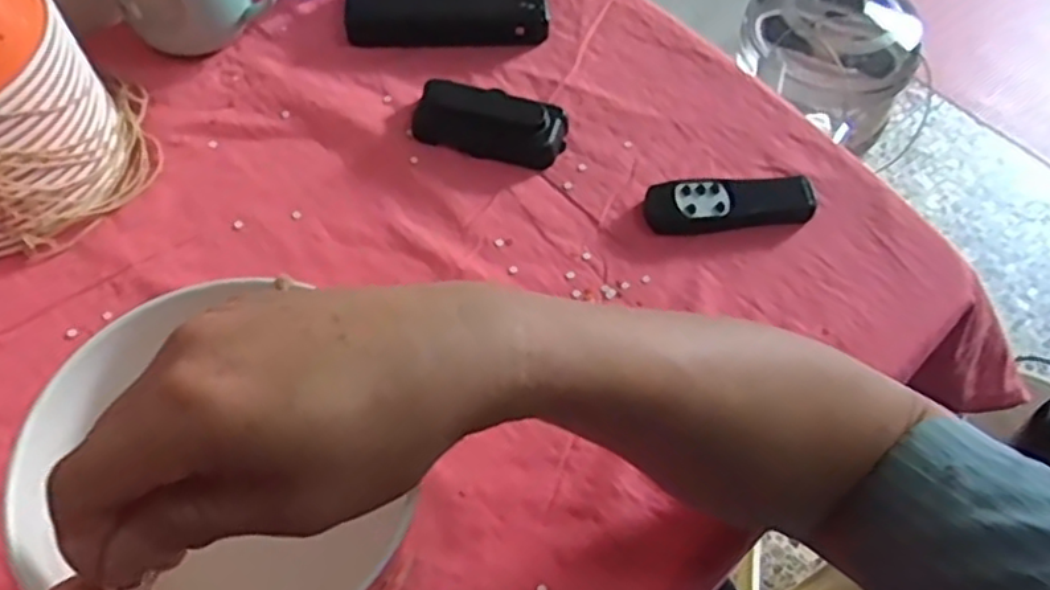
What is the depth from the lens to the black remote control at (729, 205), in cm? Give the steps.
Edge pixels: (641, 209), (817, 202)
Physical size parallel to the image plane ≈ 11.9 cm
Apparent size = √((817 − 641)² + (209 − 202)²) = 176 px
Focal length ≈ 830 px
Depth = focal length × physical size / apparent size = 830 × 11.9 / 176 = 56.1 cm
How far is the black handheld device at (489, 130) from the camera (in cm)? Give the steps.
Edge pixels: (415, 106), (566, 143)
Physical size parallel to the image plane ≈ 11.0 cm
Apparent size = √((566 − 415)² + (143 − 106)²) = 155 px
Depth = focal length × physical size / apparent size = 830 × 11.0 / 155 = 58.9 cm
